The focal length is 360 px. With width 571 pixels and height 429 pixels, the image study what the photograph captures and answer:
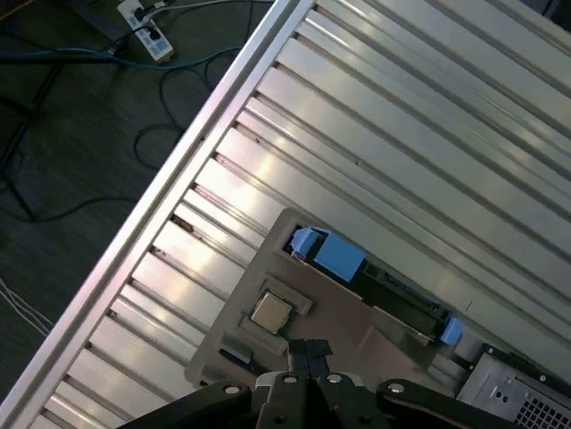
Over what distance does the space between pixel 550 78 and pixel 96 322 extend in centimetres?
56.5

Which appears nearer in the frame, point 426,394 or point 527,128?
point 426,394

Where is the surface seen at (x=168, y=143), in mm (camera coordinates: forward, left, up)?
(1212, 398, 262)

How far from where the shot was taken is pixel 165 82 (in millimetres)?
1221

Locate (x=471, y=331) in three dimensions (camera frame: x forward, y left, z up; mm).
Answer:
(380, -203, -120)

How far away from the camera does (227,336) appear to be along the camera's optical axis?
36.0 cm

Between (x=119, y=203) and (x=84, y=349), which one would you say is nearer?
(x=84, y=349)

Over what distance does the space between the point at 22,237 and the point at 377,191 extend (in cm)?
127.8

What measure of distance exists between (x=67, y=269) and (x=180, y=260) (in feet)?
3.391

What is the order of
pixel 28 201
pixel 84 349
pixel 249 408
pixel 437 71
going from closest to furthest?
pixel 249 408 → pixel 84 349 → pixel 437 71 → pixel 28 201

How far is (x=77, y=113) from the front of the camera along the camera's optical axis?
1.204 metres

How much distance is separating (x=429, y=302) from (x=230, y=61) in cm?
120.5

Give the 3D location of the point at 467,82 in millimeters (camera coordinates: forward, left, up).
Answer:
(390, -205, 153)

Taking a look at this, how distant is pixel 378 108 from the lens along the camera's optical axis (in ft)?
1.266

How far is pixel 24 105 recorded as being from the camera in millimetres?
1162

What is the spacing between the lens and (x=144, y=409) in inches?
14.36

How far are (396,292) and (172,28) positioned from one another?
1.320 metres

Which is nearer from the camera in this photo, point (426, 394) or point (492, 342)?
point (426, 394)

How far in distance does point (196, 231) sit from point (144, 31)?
3.662 ft

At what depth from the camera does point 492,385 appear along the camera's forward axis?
1.157ft

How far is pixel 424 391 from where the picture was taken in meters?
0.108

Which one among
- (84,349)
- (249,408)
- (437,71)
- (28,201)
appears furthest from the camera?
(28,201)

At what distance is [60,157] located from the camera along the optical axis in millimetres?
1198
